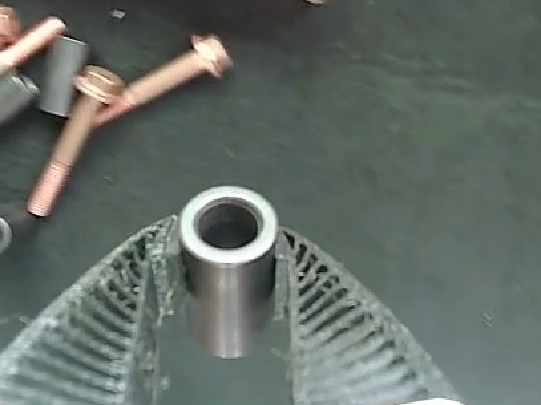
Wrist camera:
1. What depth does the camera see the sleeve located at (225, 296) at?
approx. 5in
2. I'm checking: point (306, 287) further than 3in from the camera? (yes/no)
yes
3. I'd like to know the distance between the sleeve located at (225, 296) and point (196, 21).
approx. 8in
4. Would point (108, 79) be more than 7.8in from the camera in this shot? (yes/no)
yes
